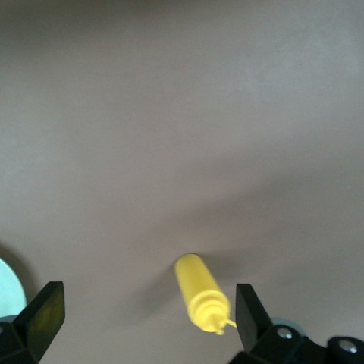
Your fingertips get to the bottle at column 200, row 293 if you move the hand 0.05 metres right, 0.09 metres down and 0.17 metres forward.
